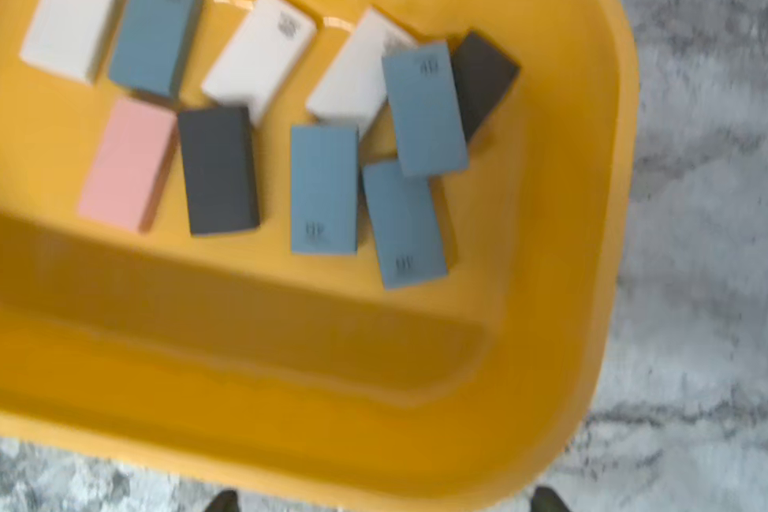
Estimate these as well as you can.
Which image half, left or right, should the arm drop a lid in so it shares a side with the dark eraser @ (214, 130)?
Left

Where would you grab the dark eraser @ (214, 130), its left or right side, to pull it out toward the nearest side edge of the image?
Left

